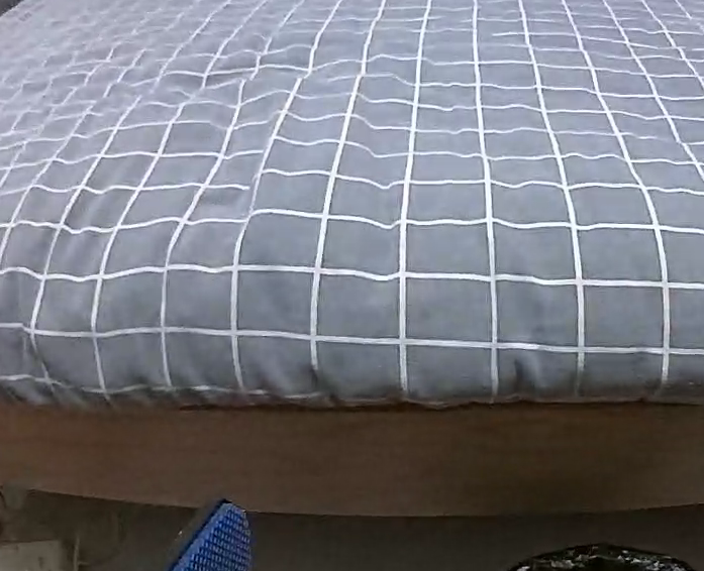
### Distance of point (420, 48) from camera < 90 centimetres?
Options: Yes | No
Yes

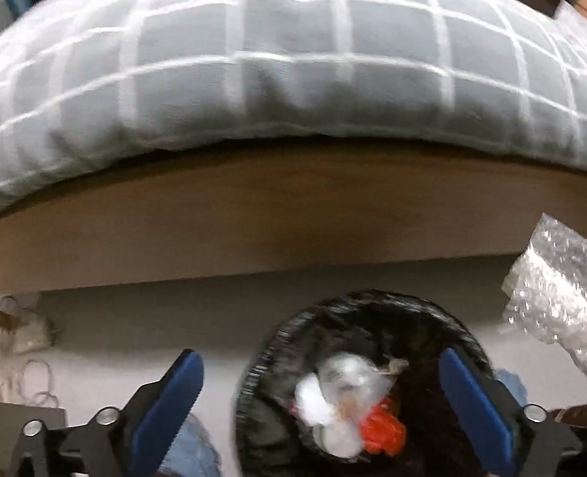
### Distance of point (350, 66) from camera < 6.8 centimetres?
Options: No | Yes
No

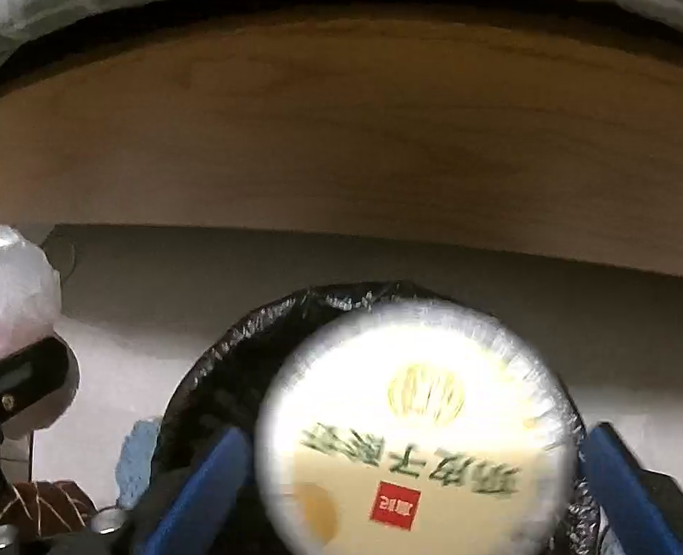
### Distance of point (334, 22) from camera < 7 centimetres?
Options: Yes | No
No

